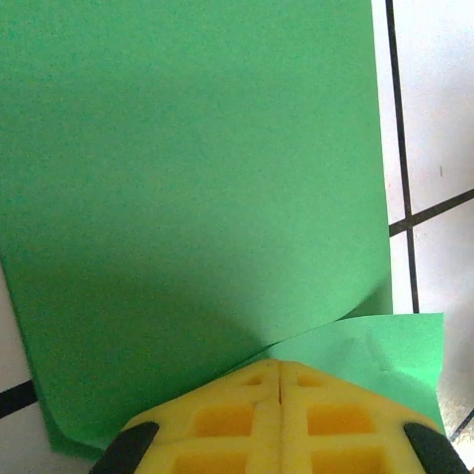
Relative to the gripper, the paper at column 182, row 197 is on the left.
